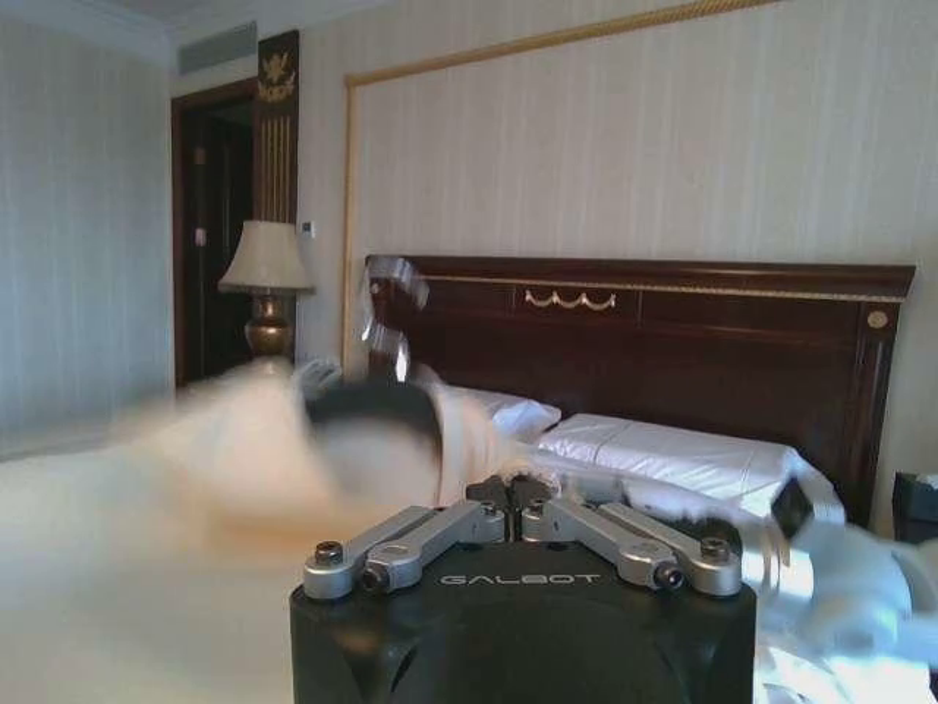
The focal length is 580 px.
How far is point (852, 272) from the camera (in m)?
1.580
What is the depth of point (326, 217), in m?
2.796
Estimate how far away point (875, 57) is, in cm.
156.5
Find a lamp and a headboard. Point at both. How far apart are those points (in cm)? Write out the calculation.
Lamp: at (268, 270), depth ≈ 258.9 cm
Headboard: at (748, 351), depth ≈ 175.2 cm
Difference in the image plane ≈ 179.2 cm
Depth difference = 258.9 - 175.2 = 83.7 cm
Straight-line distance = √(difference in the image plane² + depth difference²) = √(179.2² + 83.7²) = 197.8 cm
